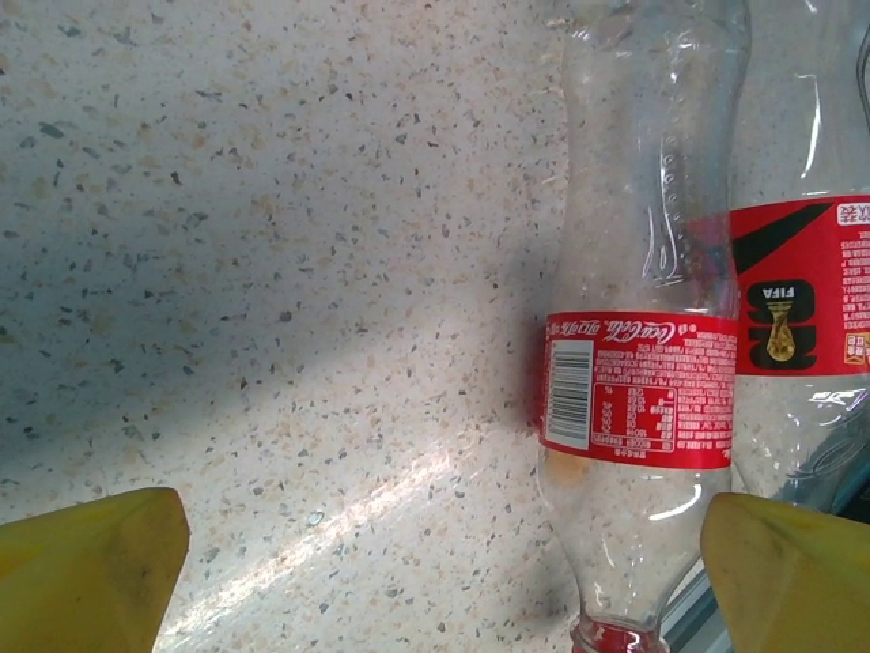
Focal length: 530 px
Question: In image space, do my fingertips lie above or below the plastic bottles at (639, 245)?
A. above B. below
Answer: B.

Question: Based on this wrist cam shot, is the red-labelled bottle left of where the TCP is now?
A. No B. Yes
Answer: A.

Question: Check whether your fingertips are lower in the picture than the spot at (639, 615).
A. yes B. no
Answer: B.

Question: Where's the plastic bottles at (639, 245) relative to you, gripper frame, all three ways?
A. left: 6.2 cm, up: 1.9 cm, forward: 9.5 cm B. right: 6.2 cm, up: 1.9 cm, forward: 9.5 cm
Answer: B.

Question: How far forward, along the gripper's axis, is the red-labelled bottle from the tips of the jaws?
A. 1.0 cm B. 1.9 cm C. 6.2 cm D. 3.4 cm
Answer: C.

